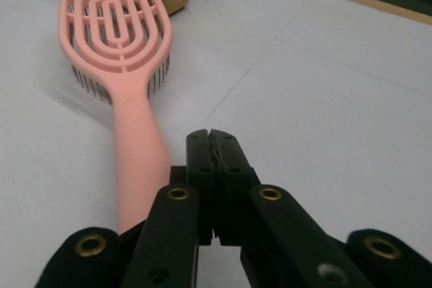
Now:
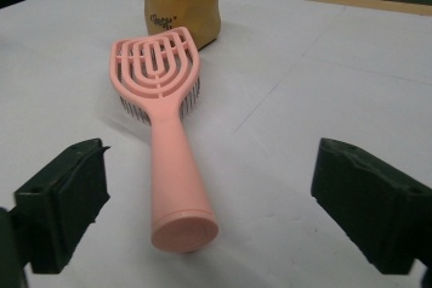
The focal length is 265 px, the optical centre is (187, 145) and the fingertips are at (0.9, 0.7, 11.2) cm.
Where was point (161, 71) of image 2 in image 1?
[125, 39]
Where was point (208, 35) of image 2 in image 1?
[177, 2]
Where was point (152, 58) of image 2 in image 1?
[113, 22]
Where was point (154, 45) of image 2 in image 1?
[116, 5]
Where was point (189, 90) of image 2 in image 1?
[159, 66]
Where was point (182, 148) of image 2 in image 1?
[154, 139]
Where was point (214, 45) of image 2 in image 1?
[182, 14]
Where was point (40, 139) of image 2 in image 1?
out of view
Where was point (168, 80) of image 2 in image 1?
[133, 52]
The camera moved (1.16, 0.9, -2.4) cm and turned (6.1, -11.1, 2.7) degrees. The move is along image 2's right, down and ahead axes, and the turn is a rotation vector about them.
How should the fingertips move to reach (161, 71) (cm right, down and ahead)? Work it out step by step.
Match in image 1: (125, 39)
Lens distortion: small, but there's too little parallax to triangulate reliably
Estimated depth ≈ 20.6 cm
Right of the camera = (x − centre x) × depth ÷ focal length = (161 − 187) × 20.6 ÷ 265 = -2.0 cm
Down from the camera = (y − centre y) × depth ÷ focal length = (71 − 145) × 20.6 ÷ 265 = -5.8 cm
Offset = (right, down, depth) − fingertips = (-2.0, -5.8, 20.6) − (0.9, 0.7, 11.2) = (-2.9, -6.5, 9.4) cm
Is that point where the fingertips would close? no
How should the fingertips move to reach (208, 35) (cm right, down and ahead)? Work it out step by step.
Match in image 1: (177, 2)
Lens distortion: small
With the camera's turn undone = (177, 2) rotated by (-6.1, 11.1, -2.7) degrees = (222, 35)
Disparity in x = 222 − 208 = 14 px
Pixels from centre = 222 − 187 = 35 px
Depth = (focal length × move right − pixels from centre × move ahead) ÷ disparity = (265 × 1.16 − 35 × (-2.4)) ÷ 14 = (307.4 − (-84)) ÷ 14 = 391.4 ÷ 14 = 28.0 cm
Right of the camera = (x − centre x) × depth ÷ focal length = (208 − 187) × 28.0 ÷ 265 = 2.2 cm
Down from the camera = (y − centre y) × depth ÷ focal length = (35 − 145) × 28.0 ÷ 265 = -11.6 cm
Offset = (right, down, depth) − fingertips = (2.2, -11.6, 28.0) − (0.9, 0.7, 11.2) = (1.3, -12.3, 16.8) cm
Is that point where the fingertips would close? no
